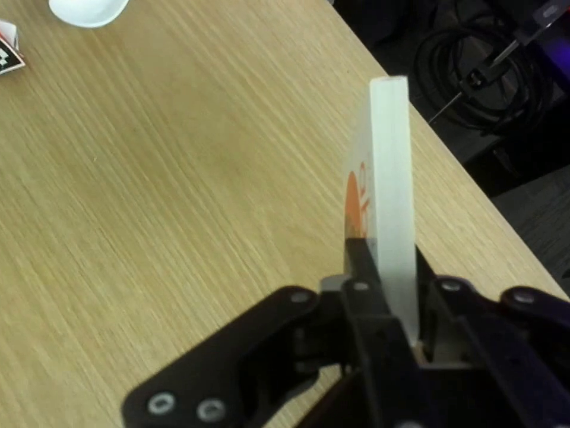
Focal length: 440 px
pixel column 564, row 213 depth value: 1195mm
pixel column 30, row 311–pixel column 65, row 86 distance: 161mm
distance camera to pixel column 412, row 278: 139mm
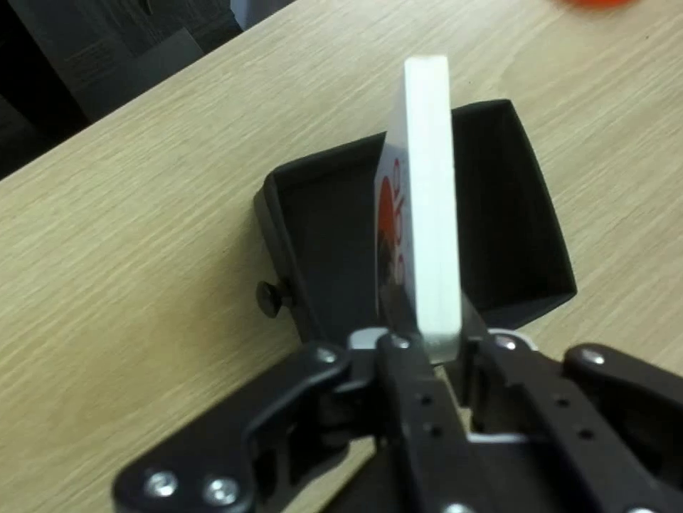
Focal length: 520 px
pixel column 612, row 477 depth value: 76mm
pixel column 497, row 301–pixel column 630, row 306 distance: 126mm
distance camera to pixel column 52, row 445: 311mm
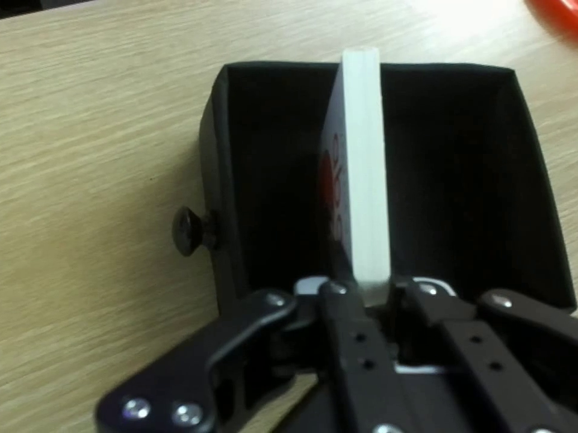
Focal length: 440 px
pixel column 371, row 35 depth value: 300mm
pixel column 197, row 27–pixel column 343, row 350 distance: 233mm
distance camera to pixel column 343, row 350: 94mm
